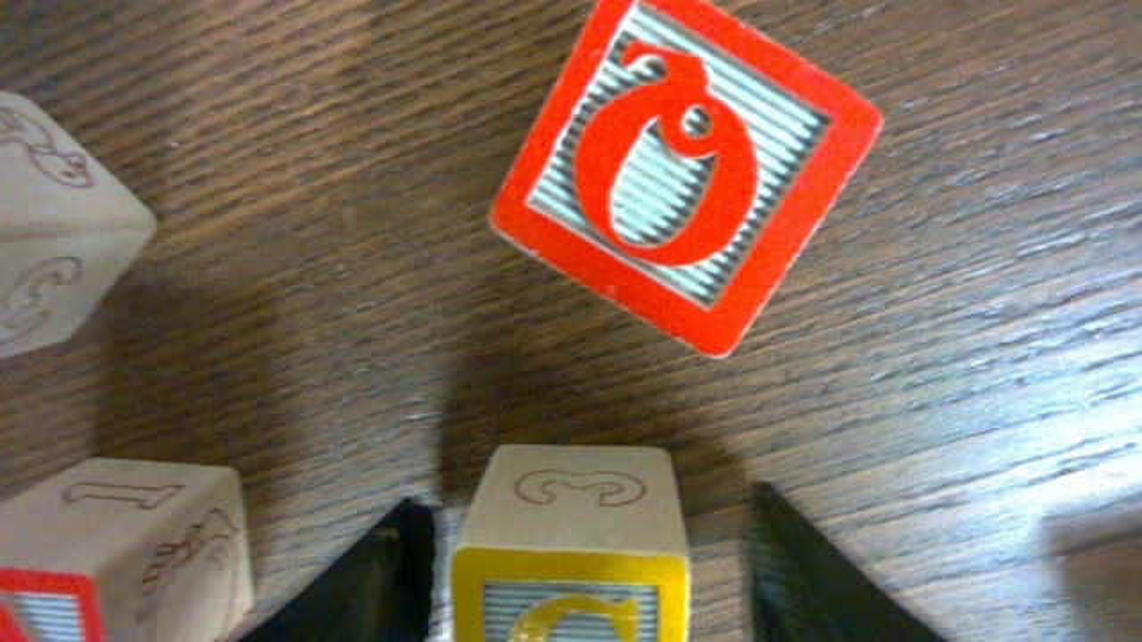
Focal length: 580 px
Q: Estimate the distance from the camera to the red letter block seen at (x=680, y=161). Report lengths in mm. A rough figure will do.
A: 59 mm
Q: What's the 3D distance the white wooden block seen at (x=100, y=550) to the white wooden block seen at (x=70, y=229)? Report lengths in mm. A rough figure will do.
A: 45 mm
